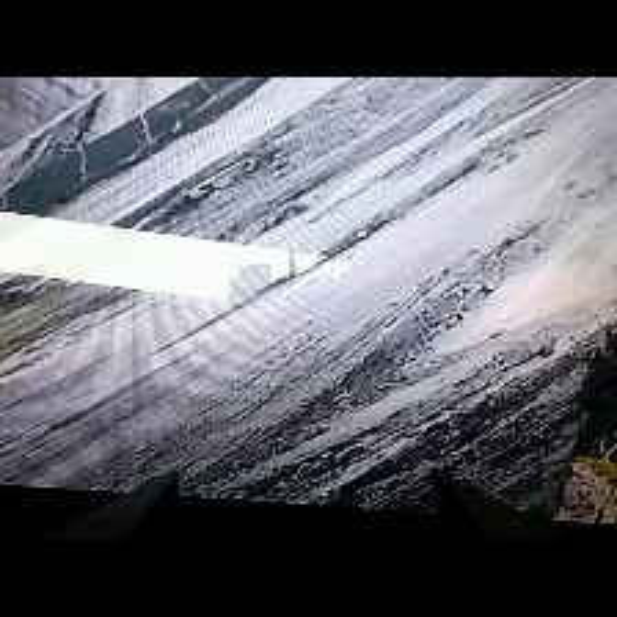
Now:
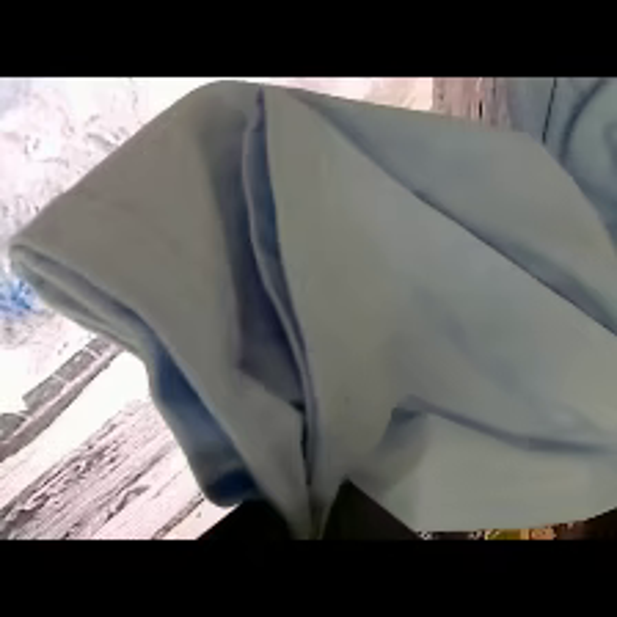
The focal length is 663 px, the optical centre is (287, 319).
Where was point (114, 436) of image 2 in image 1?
[290, 132]
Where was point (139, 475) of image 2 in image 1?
[303, 183]
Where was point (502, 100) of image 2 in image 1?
out of view
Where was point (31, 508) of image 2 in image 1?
[197, 185]
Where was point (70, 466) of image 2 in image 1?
[241, 153]
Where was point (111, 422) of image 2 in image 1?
[290, 116]
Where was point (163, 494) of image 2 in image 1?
[323, 212]
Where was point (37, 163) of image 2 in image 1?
out of view
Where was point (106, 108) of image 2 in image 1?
out of view
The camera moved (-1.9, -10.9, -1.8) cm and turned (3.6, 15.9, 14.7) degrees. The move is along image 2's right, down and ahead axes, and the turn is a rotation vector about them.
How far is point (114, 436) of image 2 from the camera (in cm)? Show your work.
Match in image 1: (290, 132)
Lens distortion: small
Without the rotation = (290, 132) rotated by (-3.6, -15.9, -14.7) degrees = (60, 198)
Shift in y = 198 − 436 = -238 px
Pixels from centre = 198 − 319 = -121 px
Depth = (focal length × move down − pixels from centre × move ahead) / shift = (663 × (-10.9) − (-121) × (-1.8)) / (-238) = (-7226.7 − 217.8) / (-238) = -7444.5 / (-238) = 31.3 cm
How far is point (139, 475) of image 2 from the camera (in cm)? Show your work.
Match in image 1: (303, 183)
Lens distortion: small
Without the rotation = (303, 183) rotated by (-3.6, -15.9, -14.7) degrees = (87, 246)
Shift in y = 246 − 475 = -229 px
Pixels from centre = 246 − 319 = -73 px
Depth = (focal length × move down − pixels from centre × move ahead) / shift = (663 × (-10.9) − (-73) × (-1.8)) / (-229) = (-7226.7 − 131.4) / (-229) = -7358.1 / (-229) = 32.1 cm
